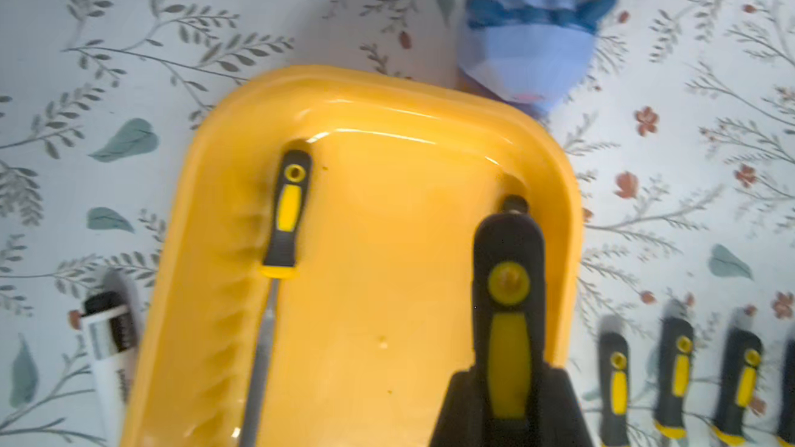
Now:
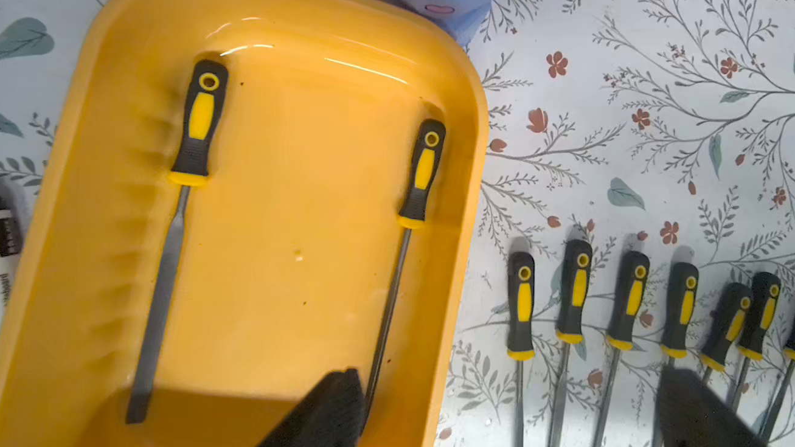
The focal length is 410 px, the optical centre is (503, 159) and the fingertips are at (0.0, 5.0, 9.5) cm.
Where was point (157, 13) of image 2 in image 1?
[250, 117]
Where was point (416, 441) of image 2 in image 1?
out of view
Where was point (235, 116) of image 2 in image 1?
[319, 202]
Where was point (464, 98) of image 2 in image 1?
[549, 175]
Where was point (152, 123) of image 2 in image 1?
[245, 219]
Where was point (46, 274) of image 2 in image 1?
[159, 377]
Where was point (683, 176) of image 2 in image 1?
out of view
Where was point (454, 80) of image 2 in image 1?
[538, 156]
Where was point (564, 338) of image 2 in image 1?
[664, 431]
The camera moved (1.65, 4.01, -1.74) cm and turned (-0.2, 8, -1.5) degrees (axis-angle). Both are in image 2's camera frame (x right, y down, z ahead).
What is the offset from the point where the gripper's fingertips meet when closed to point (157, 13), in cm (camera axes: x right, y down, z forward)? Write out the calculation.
Match in image 1: (250, 117)
Lens distortion: small
With the camera's turn undone = (250, 117) rotated by (0.2, -8, 1.5) degrees = (164, 103)
Disparity in y = 103 - 13 = 90 px
Pixels from centre = 103 - 159 = -56 px
Depth = (focal length × move down - pixels from centre × move ahead) / disparity = (410 × 4.01 - (-56) × (-1.74)) / 90 = (1644.1 - 97.44) / 90 = 1546.66 / 90 = 17.2 cm
Right of the camera ≈ -14.6 cm
Down from the camera ≈ -5.8 cm
From the fingertips = (right, down, depth) - fingertips = (-14.6, -5.8, 17.2) - (0.0, 5.0, 9.5) = (-14.6, -10.8, 7.7) cm
Would the fingertips close on that exact spot? no
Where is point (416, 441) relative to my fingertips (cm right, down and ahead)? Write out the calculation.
Match in image 1: out of view, so can't triangulate
Depth ≈ 19.7 cm
Right of the camera ≈ -4.2 cm
Down from the camera ≈ 12.7 cm
From the fingertips = (right, down, depth) - fingertips = (-4.2, 12.7, 19.7) - (0.0, 5.0, 9.5) = (-4.2, 7.7, 10.2) cm
Would the fingertips close on that exact spot? no
